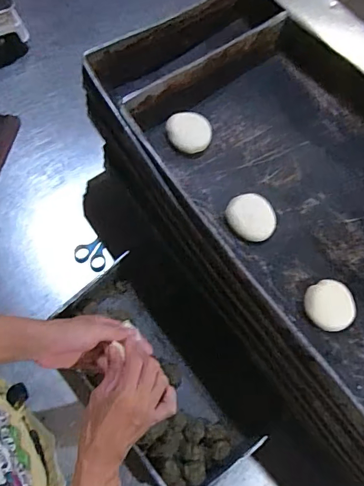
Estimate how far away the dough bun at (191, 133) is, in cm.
64.2
